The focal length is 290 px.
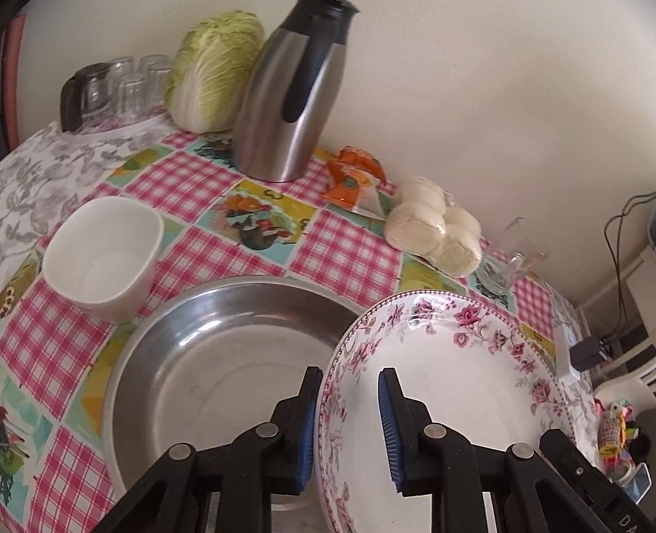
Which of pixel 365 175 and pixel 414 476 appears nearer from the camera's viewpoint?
pixel 414 476

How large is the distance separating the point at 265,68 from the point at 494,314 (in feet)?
1.19

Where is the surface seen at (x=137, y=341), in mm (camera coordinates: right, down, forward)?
(-129, 46, 160)

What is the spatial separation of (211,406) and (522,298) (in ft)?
1.74

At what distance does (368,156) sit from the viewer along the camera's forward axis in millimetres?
461

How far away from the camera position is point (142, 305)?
9.09 inches

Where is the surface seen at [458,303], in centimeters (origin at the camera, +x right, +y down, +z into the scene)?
(8.1, 2.2, 16.7)

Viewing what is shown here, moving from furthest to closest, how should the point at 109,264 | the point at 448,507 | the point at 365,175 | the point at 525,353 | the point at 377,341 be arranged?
the point at 365,175 → the point at 109,264 → the point at 525,353 → the point at 377,341 → the point at 448,507

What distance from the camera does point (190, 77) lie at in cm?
32.0

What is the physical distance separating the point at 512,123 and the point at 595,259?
0.42 metres

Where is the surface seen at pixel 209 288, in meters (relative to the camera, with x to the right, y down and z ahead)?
(-0.089, 0.015, 0.206)

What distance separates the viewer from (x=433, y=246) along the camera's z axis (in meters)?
0.38

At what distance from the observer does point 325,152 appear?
0.52m

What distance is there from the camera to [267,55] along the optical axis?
0.29m

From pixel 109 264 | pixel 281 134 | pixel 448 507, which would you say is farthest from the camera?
pixel 281 134

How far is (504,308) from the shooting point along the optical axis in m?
0.42

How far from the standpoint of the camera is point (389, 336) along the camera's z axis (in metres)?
0.15

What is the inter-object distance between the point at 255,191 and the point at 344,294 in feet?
0.61

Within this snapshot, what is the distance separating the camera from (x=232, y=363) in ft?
0.68

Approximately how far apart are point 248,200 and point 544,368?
1.199 ft

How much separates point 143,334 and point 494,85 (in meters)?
0.58

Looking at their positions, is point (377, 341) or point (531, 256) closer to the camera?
point (377, 341)

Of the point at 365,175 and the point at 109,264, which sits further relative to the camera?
the point at 365,175
